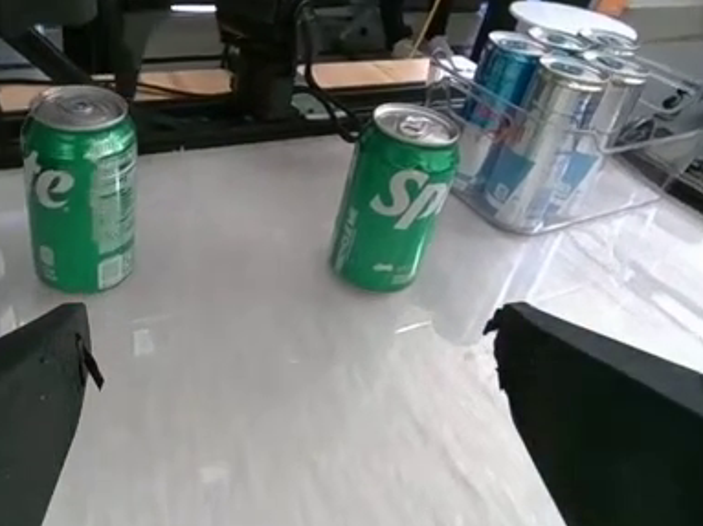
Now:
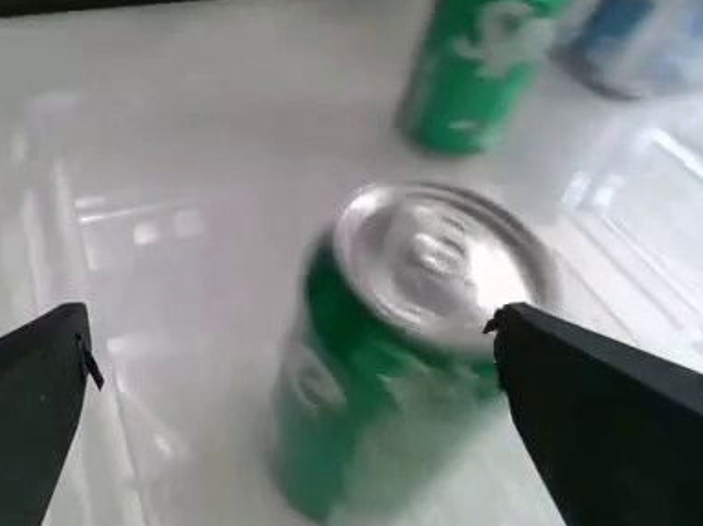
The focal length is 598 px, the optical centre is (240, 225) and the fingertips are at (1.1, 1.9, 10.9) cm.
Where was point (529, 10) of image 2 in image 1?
[427, 177]
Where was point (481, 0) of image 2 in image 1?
[388, 169]
